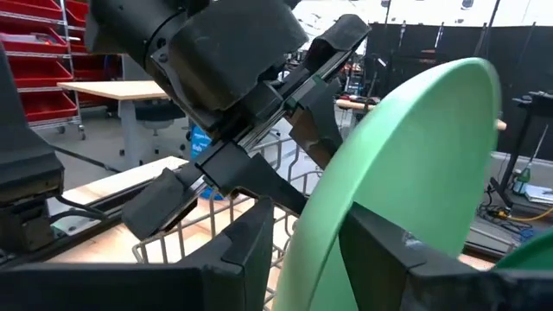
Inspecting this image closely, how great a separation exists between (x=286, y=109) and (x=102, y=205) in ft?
1.543

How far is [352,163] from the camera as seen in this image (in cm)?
9.6

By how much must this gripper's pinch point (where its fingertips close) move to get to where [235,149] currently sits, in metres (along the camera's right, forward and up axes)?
(-0.034, 0.044, 0.022)

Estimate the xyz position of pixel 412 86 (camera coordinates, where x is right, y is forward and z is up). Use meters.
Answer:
(0.054, 0.113, 0.028)

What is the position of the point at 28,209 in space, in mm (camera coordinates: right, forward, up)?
(-317, 350, -68)

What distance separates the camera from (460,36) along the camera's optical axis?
135.51 inches

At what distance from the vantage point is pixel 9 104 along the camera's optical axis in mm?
324

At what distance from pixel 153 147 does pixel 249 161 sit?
301.5 cm

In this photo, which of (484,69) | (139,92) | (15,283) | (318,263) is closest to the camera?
(15,283)

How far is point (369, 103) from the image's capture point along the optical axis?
7.559 ft

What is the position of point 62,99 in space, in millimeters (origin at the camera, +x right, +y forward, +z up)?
(-2325, 2977, 600)

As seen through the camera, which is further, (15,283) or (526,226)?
(526,226)

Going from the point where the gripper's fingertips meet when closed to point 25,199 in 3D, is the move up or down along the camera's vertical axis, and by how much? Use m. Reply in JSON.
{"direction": "down", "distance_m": 0.035}

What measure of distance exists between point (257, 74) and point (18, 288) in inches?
3.69

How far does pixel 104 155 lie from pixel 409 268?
3.118m

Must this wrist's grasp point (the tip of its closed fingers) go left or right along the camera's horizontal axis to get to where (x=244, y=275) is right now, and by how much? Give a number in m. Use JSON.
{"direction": "left", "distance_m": 0.017}

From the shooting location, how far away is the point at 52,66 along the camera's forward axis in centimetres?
285.9

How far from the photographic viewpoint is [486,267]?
0.451m

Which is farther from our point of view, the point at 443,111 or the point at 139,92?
the point at 139,92

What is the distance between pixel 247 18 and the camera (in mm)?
108

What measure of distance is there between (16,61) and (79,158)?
111.4cm

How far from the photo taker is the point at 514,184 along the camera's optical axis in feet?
7.882

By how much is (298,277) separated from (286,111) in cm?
10.7

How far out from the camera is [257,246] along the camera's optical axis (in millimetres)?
68

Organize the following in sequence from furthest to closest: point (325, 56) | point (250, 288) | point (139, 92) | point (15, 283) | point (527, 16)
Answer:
1. point (527, 16)
2. point (139, 92)
3. point (325, 56)
4. point (250, 288)
5. point (15, 283)

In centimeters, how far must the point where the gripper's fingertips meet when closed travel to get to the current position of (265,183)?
4.9

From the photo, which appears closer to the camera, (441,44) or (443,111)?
(443,111)
